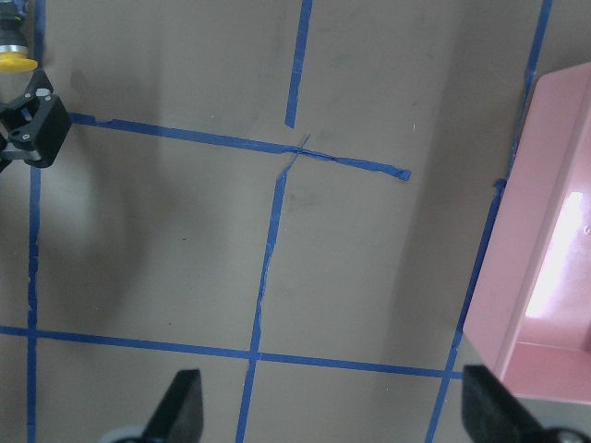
wrist-cam gripper alignment to the yellow cap:
261 mm to the left, then 175 mm up.
the yellow cap distance along gripper axis:
226 mm.
